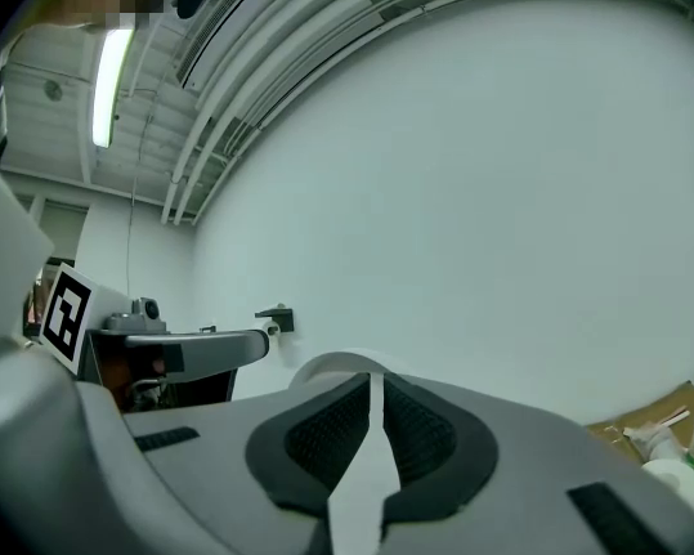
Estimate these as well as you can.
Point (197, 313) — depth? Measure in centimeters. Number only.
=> 185.7
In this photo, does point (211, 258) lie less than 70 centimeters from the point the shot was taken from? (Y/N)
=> N
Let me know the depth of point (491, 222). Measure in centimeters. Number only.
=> 39.2
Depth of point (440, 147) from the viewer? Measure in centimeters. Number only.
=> 48.3
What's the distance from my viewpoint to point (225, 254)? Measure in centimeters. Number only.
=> 139.8
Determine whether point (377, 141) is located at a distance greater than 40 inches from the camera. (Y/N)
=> N
